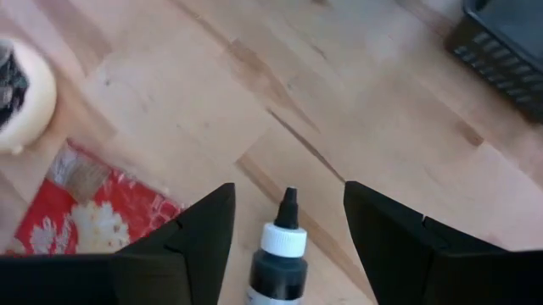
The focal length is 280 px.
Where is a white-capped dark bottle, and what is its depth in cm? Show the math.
Pixel: (277, 263)
Opposite edges: (260, 244), (304, 251)
Size in the image = √((304 - 260)² + (251 - 244)²) = 45 px
Actual size ≈ 2.7 cm
Depth = focal length × actual size / size in the image = 280 × 2.7 / 45 = 16.8 cm
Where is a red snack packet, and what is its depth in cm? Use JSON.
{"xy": [85, 207], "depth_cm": 18.0}
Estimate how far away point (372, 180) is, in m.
0.187
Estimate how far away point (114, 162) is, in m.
0.201
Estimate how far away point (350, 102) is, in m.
0.192
